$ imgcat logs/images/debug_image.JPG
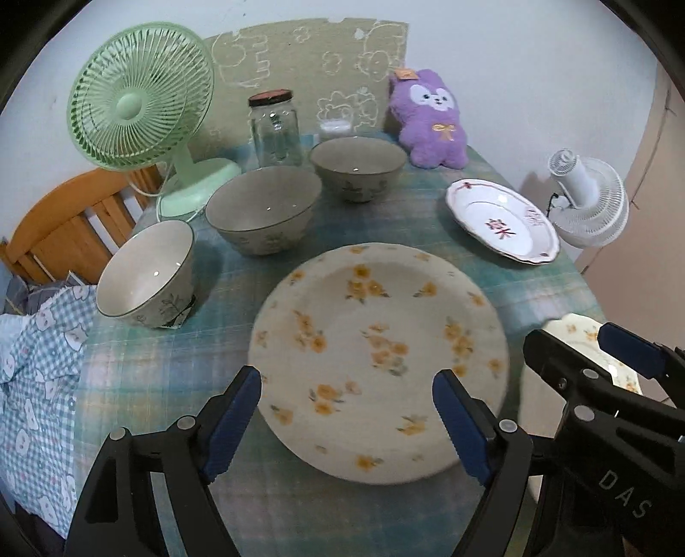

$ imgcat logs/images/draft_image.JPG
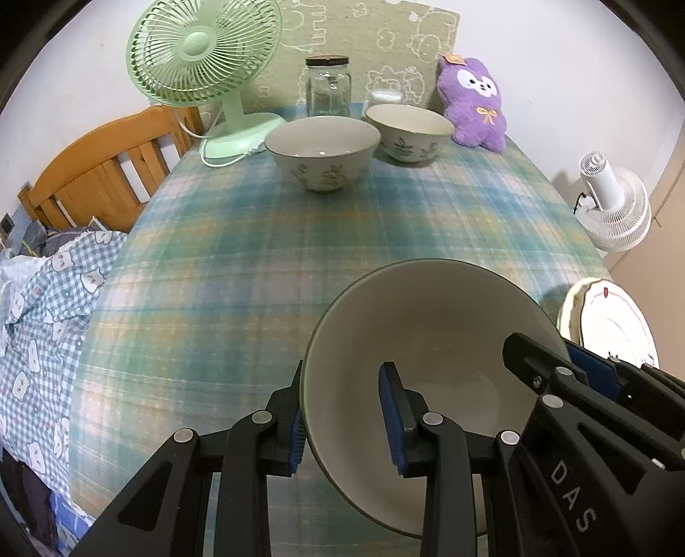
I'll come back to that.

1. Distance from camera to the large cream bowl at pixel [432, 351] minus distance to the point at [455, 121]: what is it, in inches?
-9.1 in.
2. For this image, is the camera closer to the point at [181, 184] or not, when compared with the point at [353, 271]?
No.
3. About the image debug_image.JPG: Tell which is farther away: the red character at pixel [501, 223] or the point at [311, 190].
The red character at pixel [501, 223].
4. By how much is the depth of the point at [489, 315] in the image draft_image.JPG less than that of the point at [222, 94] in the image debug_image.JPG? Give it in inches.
8.9 in.
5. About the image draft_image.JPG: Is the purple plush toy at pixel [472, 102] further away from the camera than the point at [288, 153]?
Yes.
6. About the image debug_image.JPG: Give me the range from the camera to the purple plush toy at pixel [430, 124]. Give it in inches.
14.2 in.
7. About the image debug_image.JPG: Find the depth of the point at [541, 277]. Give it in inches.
10.5 in.
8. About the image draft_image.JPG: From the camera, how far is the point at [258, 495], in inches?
1.8 in.
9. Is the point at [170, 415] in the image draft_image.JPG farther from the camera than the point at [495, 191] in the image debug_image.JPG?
No.
